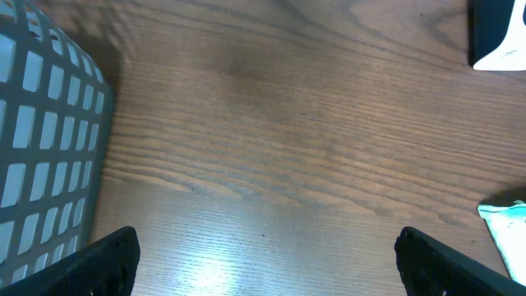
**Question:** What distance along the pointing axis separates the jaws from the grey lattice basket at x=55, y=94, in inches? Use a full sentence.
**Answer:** Only counting the approach direction, the grey lattice basket at x=55, y=94 is forward of the fingertip plane by 4.5in.

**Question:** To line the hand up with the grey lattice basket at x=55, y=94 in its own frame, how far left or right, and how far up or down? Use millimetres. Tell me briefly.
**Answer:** You'd move 148mm to the left and 24mm up.

